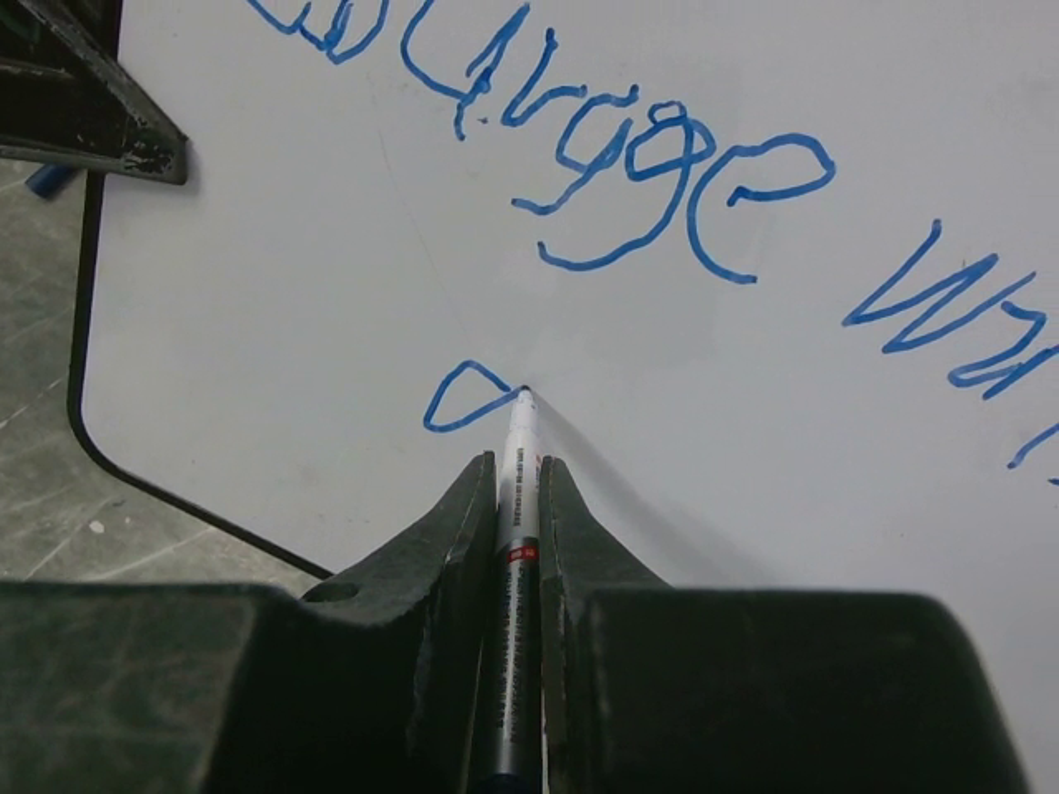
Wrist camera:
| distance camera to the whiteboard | 17.9 centimetres. |
